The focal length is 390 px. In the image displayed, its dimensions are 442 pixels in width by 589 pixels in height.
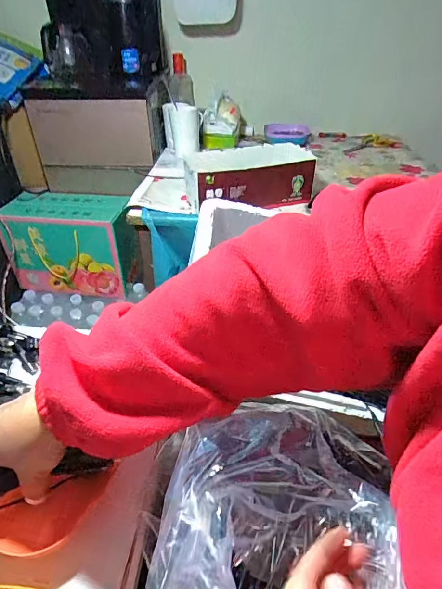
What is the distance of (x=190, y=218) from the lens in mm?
813

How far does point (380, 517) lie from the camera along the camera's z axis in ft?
0.991

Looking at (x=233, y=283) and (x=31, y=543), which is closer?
(x=233, y=283)

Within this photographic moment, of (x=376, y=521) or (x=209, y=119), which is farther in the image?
(x=209, y=119)

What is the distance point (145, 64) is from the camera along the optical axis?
3.260 feet

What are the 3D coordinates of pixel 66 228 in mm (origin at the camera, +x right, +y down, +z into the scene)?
(-386, -164, 961)

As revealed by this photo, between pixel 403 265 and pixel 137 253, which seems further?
pixel 137 253

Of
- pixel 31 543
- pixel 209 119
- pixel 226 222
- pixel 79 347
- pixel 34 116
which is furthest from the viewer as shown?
pixel 209 119

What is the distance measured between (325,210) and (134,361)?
171 mm

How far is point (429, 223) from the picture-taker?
219 millimetres

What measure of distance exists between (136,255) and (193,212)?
0.324 m

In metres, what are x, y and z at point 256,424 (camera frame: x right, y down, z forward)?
(0.028, 0.101, 0.300)

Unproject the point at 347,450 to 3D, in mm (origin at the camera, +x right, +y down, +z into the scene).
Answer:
(119, 148, 368)

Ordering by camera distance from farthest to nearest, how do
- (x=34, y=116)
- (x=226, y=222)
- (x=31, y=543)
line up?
(x=34, y=116) → (x=226, y=222) → (x=31, y=543)

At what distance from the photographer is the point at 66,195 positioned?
1068 mm

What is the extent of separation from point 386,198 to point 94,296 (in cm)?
96.6

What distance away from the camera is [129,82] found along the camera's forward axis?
1042 mm

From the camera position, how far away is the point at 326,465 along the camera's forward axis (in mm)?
324

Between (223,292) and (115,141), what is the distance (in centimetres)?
86.9

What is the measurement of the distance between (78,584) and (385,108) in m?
1.338

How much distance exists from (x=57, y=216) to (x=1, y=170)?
0.615ft

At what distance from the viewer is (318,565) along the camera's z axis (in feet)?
0.773

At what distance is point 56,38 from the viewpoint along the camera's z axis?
0.966 metres
